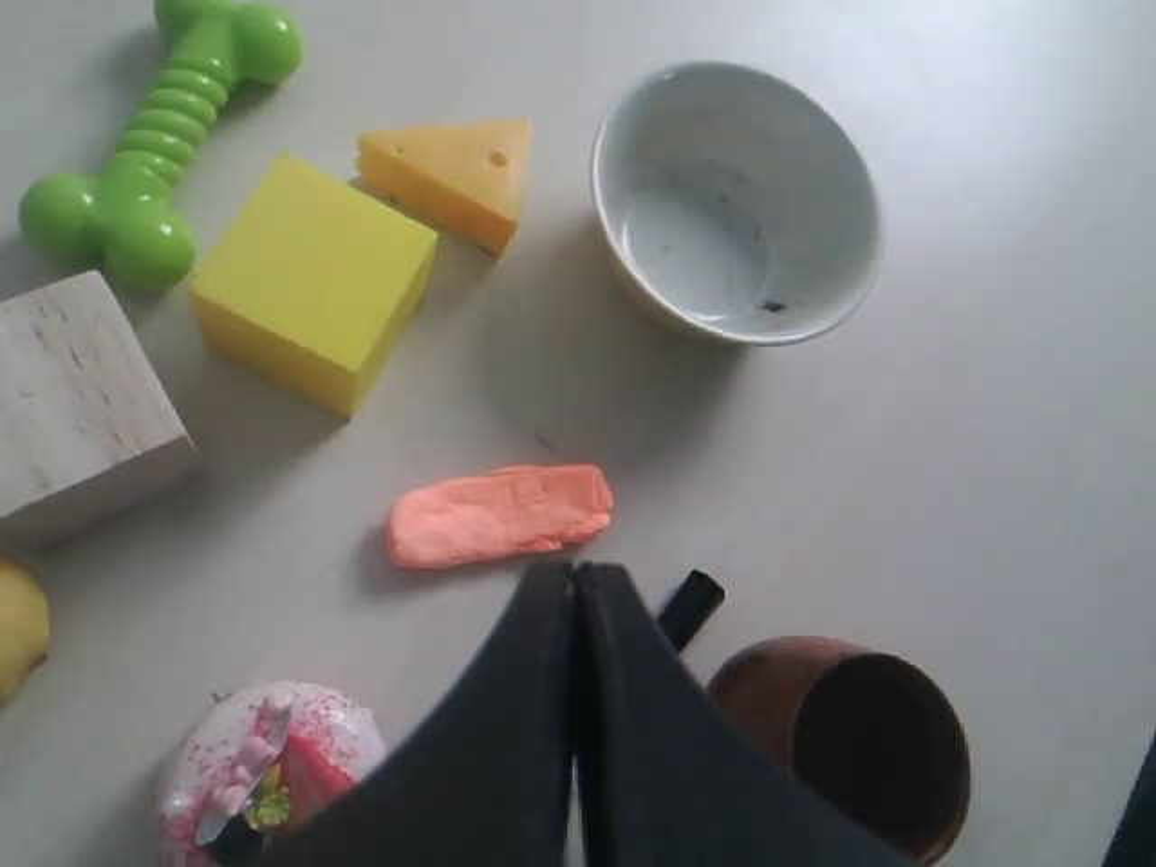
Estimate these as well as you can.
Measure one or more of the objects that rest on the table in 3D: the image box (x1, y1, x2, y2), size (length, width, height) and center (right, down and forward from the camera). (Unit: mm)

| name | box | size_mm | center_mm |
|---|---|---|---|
| yellow cube | [191, 155, 437, 417] | [63, 62, 60] | [-93, -47, 322] |
| white bowl | [591, 61, 881, 345] | [122, 116, 51] | [60, -89, 380] |

